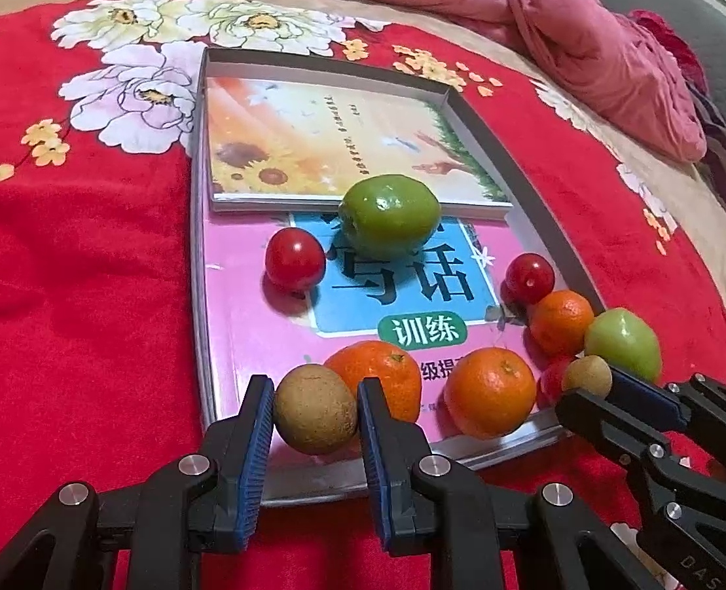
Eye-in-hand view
Between the surface at column 199, row 464 and the surface at column 440, row 27, the one that lies farther from the camera is the surface at column 440, row 27.
By my estimate, the surface at column 569, row 386 is 0.157 meters from the camera.
From the viewpoint of this photo, the surface at column 150, row 283 is 0.164 meters away.
In this image, the depth of the surface at column 426, row 46 is roughly 0.417 meters.
From the viewpoint of this photo, the surface at column 251, row 530 is 0.072 meters away.
From the lens, the surface at column 398, row 160 is about 0.264 meters away.
